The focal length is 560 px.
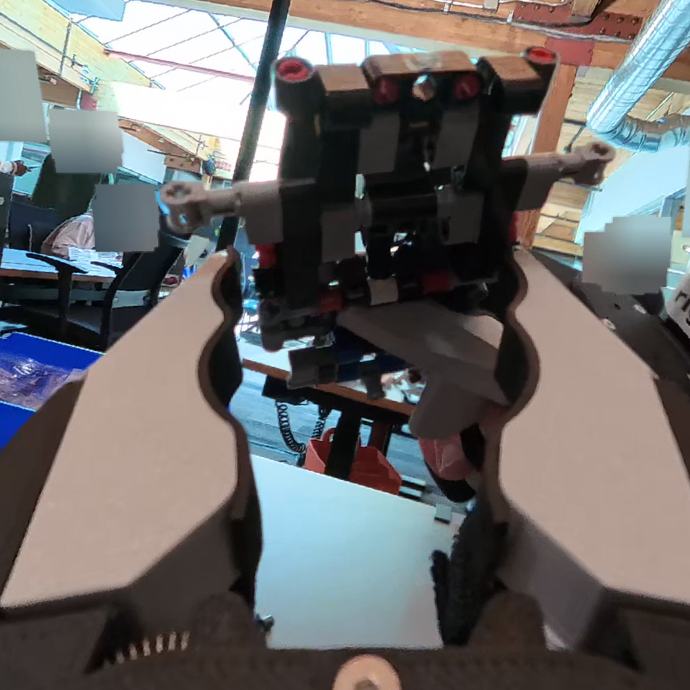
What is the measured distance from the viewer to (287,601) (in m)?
0.42

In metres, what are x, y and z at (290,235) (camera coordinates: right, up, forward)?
(-0.012, 0.025, 0.127)

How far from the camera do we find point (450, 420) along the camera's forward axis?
204 mm

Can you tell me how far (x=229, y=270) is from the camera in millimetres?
122

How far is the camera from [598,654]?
0.07 m

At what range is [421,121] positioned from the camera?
0.367 feet

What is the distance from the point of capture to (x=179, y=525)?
2.76 inches

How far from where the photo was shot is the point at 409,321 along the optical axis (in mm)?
165

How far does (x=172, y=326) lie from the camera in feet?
0.34

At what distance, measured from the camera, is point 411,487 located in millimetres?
2891
